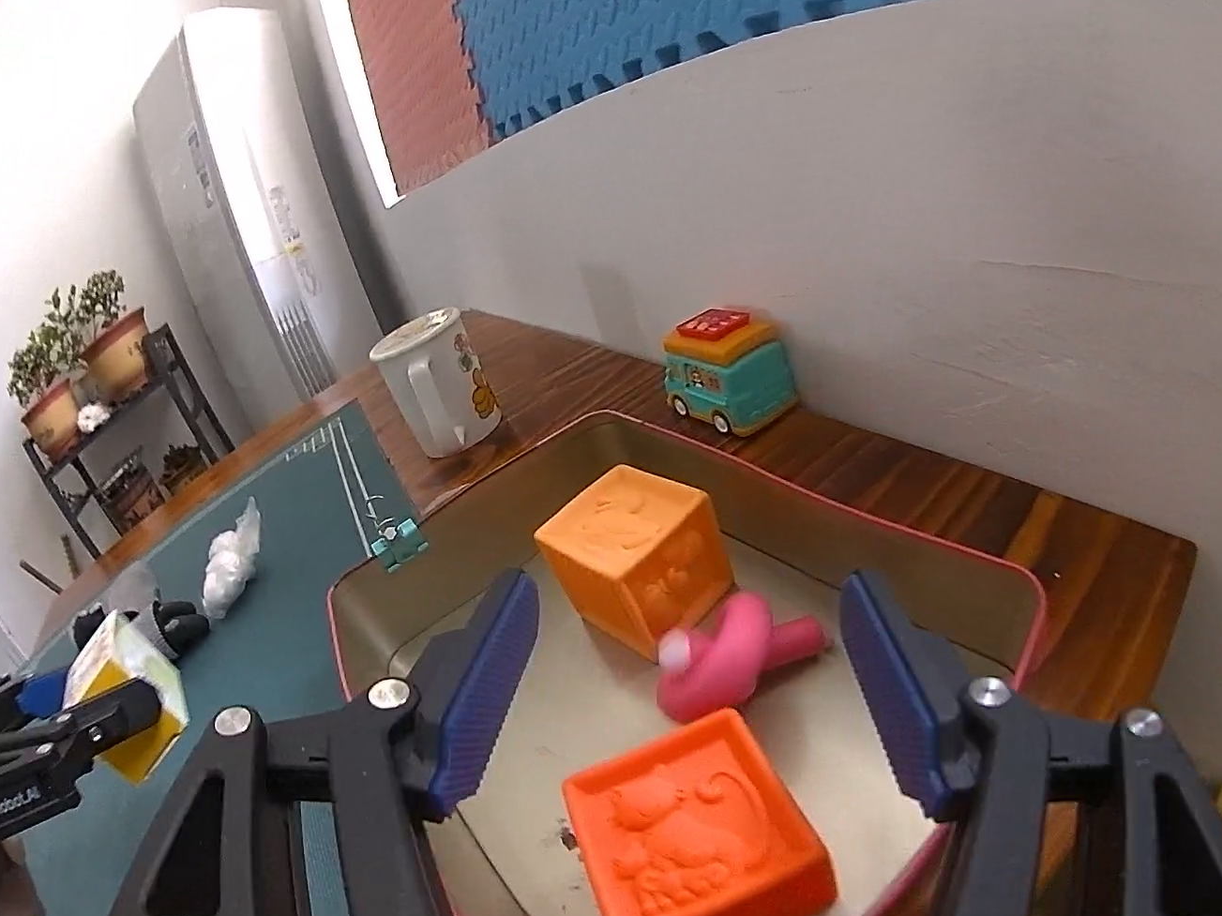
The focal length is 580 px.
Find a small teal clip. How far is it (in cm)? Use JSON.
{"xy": [399, 540], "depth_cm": 24.0}
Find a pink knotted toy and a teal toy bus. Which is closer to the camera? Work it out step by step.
Pink knotted toy: at (729, 655), depth ≈ 17.3 cm
Teal toy bus: at (723, 370), depth ≈ 33.2 cm
Compare the depths: 17.3 < 33.2
Closer to the camera: pink knotted toy
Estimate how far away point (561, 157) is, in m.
0.44
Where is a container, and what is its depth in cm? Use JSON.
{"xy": [942, 548], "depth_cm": 15.7}
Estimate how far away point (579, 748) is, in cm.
19.1
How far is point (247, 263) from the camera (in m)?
1.04
